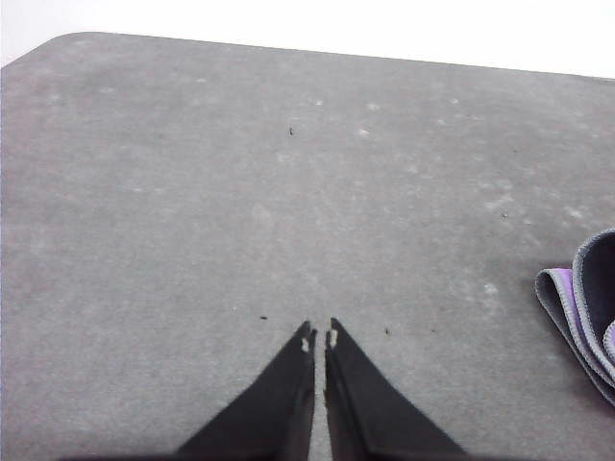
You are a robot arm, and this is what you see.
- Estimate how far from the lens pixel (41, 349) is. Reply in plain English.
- Relative to the camera, pixel (41, 349) sits at a depth of 23 cm.
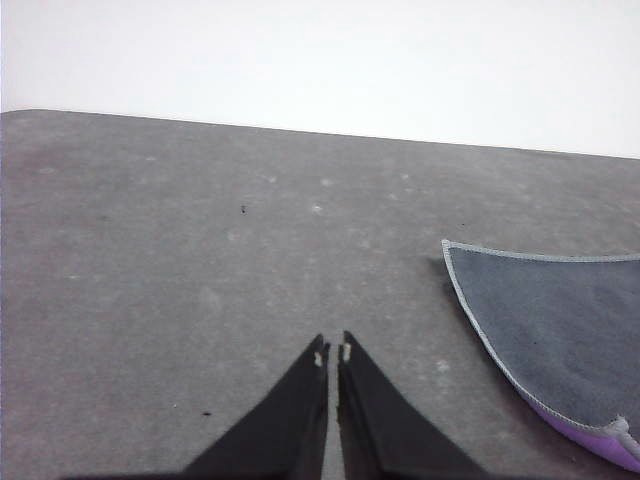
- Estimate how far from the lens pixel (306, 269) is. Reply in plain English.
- Relative to the camera, pixel (306, 269) sits at a depth of 38 cm.
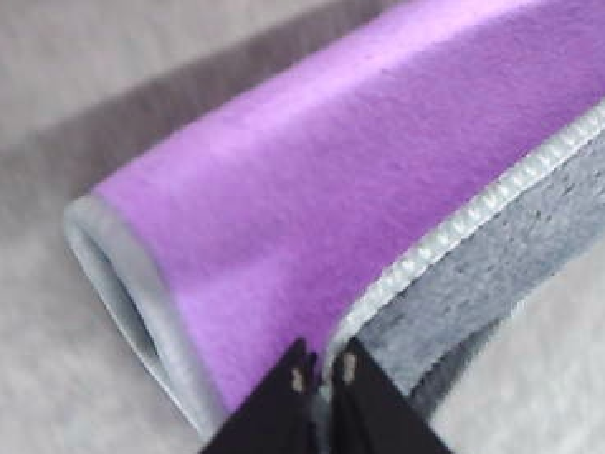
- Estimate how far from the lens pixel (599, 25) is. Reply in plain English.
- Relative to the camera, pixel (599, 25) sits at a depth of 18 cm.
